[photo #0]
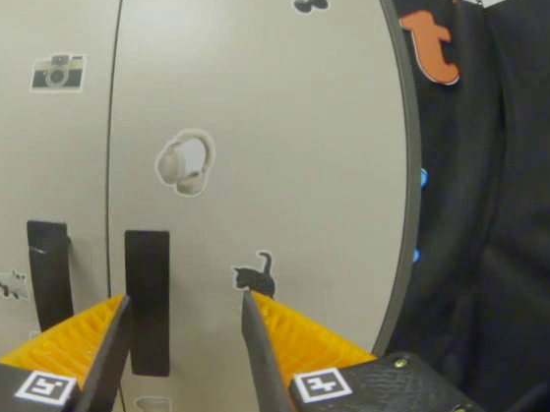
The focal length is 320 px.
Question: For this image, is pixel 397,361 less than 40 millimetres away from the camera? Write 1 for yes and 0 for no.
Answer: 0

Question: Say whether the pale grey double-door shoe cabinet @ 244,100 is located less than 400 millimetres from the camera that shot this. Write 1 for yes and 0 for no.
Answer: 1

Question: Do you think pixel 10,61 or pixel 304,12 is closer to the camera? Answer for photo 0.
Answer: Pixel 10,61

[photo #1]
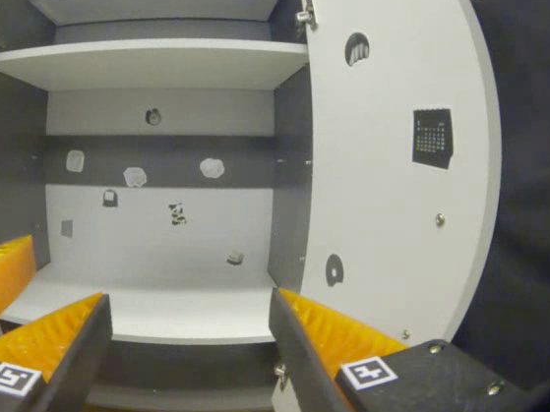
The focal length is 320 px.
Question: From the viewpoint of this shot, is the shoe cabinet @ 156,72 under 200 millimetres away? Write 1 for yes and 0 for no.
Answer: 0

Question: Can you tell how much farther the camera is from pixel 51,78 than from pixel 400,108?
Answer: ~163 millimetres

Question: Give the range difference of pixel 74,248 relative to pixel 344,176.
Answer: ~257 millimetres

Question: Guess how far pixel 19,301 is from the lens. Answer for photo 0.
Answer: ~191 millimetres

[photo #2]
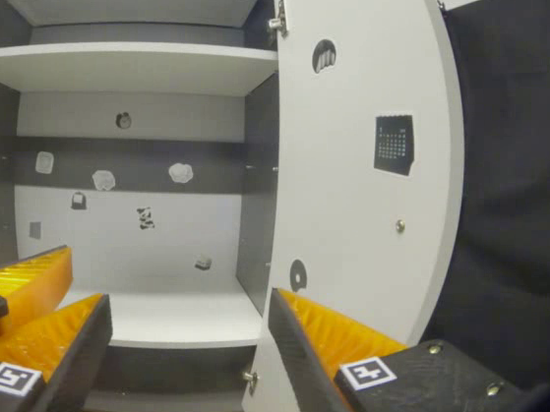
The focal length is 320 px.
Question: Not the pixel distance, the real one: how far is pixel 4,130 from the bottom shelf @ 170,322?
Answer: ~522 millimetres

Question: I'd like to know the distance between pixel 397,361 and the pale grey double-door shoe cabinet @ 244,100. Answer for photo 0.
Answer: ~211 millimetres

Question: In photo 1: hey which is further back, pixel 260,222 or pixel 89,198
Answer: Pixel 260,222

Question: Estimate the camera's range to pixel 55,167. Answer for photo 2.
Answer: ~527 millimetres

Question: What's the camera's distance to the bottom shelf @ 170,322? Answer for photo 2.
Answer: ~517 millimetres

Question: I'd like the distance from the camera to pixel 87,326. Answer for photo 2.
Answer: ~100 millimetres

